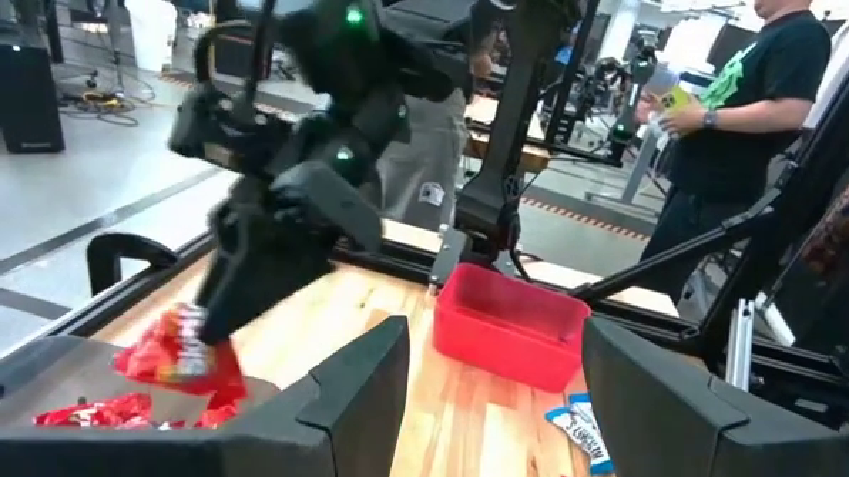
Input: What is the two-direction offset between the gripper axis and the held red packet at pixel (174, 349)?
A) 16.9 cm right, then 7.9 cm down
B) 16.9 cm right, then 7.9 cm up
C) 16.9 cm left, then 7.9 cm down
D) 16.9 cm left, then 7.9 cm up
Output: C
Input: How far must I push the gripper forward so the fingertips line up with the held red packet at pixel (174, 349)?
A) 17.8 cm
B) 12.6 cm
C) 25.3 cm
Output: B
